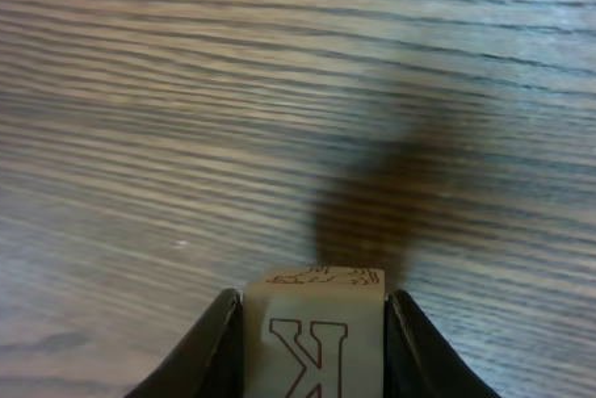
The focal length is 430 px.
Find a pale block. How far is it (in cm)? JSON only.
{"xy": [311, 305], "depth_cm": 8.5}
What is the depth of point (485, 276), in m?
0.122
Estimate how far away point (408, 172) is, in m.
0.125
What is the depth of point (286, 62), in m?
0.132
